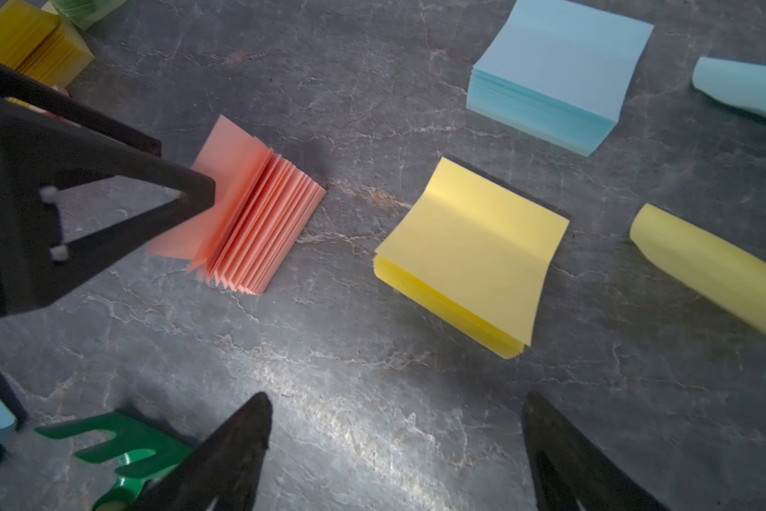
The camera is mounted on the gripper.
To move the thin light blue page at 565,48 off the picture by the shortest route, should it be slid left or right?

right

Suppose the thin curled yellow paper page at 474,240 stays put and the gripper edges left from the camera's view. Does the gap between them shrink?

no

